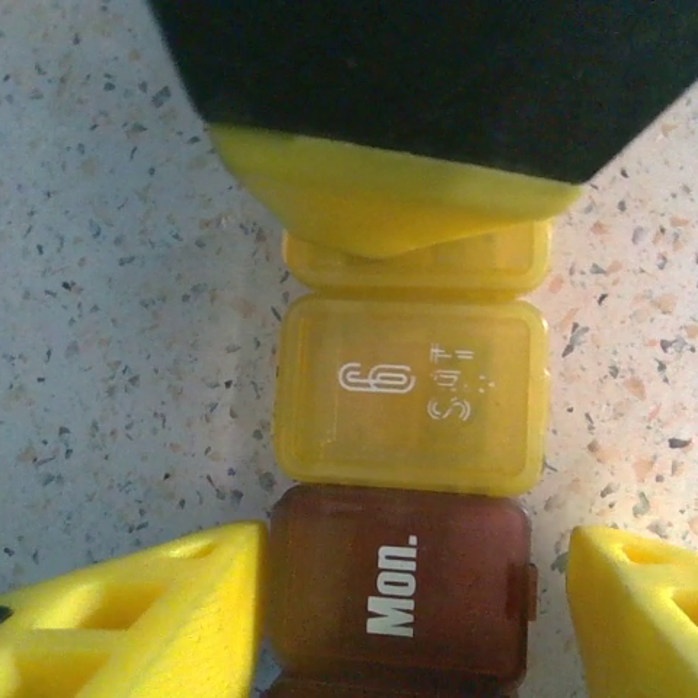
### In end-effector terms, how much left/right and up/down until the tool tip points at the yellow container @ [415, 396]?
left by 1 millimeter, up by 28 millimeters

